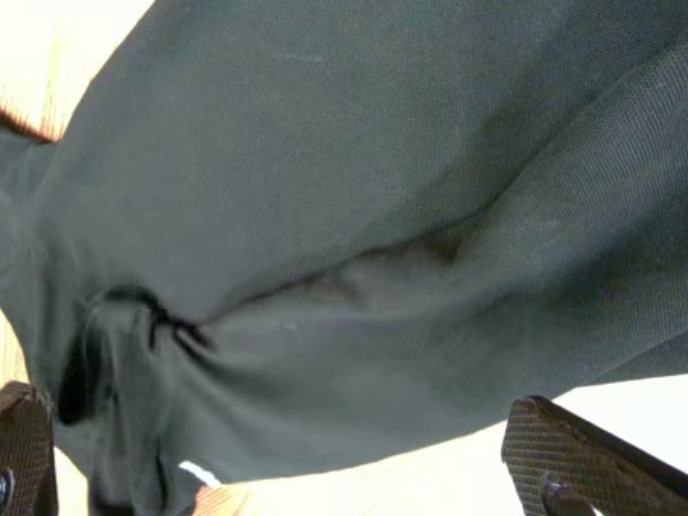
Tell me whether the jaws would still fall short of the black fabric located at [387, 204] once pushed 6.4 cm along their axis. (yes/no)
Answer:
yes
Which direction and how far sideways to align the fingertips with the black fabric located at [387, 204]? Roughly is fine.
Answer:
The lateral offset of the black fabric located at [387, 204] from the gripper fingertips is 5 cm right.
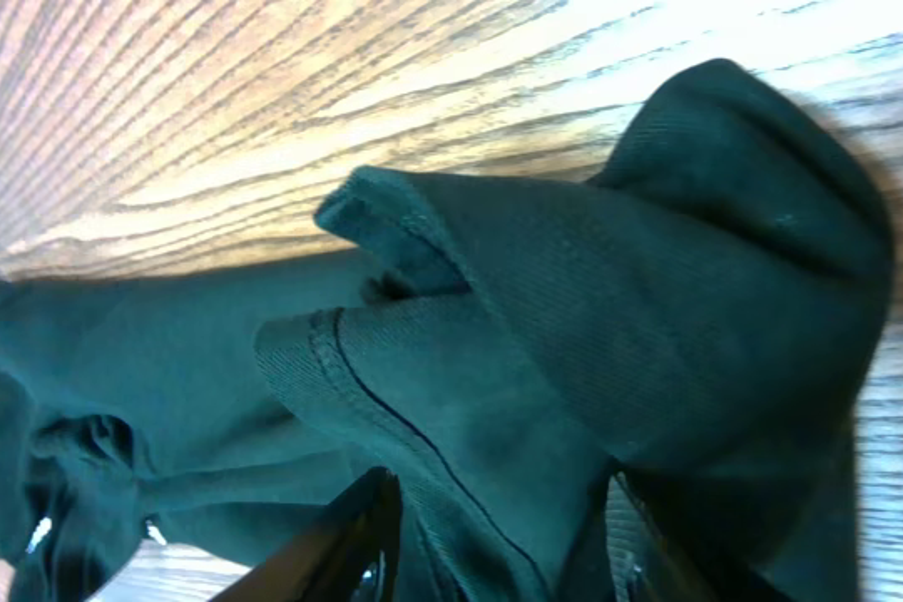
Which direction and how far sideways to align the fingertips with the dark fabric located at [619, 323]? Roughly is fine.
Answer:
The lateral offset of the dark fabric located at [619, 323] from the gripper fingertips is 2 cm right.
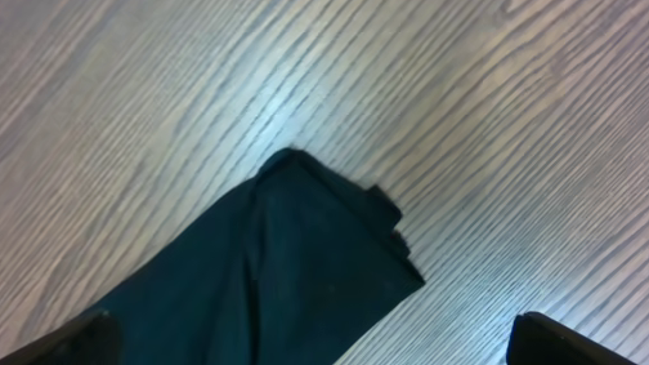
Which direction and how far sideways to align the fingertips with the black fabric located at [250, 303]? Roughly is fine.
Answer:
The lateral offset of the black fabric located at [250, 303] from the gripper fingertips is 5 cm left.
